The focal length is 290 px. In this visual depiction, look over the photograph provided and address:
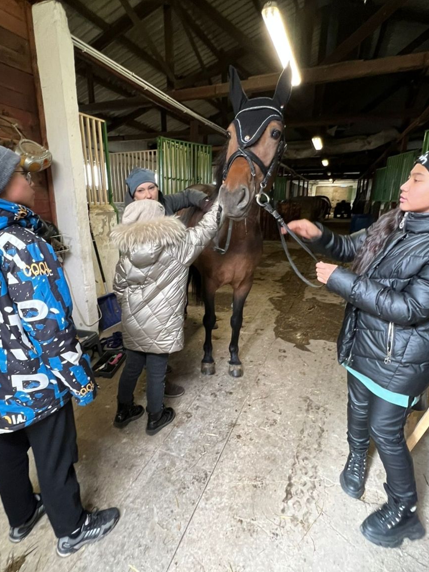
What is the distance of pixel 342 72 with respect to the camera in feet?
15.6

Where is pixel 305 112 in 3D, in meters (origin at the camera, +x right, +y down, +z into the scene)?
(2.51, -4.86, 8.40)

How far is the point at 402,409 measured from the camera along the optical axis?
1288 mm

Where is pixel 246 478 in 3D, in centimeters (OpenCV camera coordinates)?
(17, 109, 167)

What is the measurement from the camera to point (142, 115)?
8.89 metres

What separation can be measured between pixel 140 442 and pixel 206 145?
19.9 ft

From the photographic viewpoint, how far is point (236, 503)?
59.9 inches

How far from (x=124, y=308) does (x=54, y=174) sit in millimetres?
1916

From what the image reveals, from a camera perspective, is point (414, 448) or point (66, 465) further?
point (414, 448)

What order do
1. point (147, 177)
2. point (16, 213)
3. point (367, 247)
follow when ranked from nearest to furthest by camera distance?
point (16, 213) < point (367, 247) < point (147, 177)

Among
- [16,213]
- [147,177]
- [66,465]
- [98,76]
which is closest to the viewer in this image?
[16,213]

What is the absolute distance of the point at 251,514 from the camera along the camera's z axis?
1.47m

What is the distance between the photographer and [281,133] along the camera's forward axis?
7.09 feet

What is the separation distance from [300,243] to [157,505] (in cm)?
157

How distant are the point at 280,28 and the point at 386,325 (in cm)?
373

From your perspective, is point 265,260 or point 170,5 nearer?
point 170,5

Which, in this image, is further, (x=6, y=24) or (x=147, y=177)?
(x=6, y=24)

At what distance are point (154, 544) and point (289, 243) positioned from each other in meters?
9.17

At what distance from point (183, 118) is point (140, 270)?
5955mm

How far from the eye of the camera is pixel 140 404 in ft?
7.36

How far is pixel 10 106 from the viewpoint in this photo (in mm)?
2453

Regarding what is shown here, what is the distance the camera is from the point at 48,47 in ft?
8.35

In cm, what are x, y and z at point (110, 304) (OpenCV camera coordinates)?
(-133, 23, 364)
